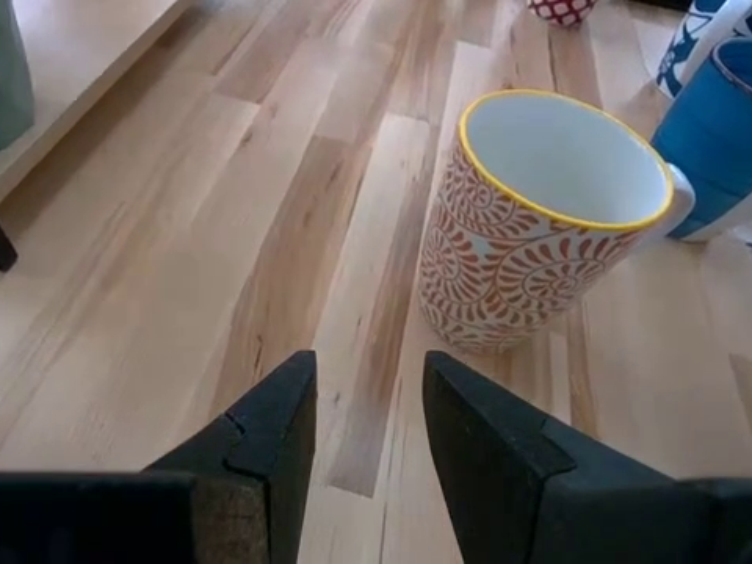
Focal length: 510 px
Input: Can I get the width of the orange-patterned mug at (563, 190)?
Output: The real width of the orange-patterned mug at (563, 190) is roughly 11.3 centimetres.
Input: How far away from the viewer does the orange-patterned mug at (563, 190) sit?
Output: The orange-patterned mug at (563, 190) has a depth from the camera of 24.1 centimetres.
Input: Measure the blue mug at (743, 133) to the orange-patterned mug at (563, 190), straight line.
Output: The segment joining the blue mug at (743, 133) and the orange-patterned mug at (563, 190) has a length of 11.8 centimetres.
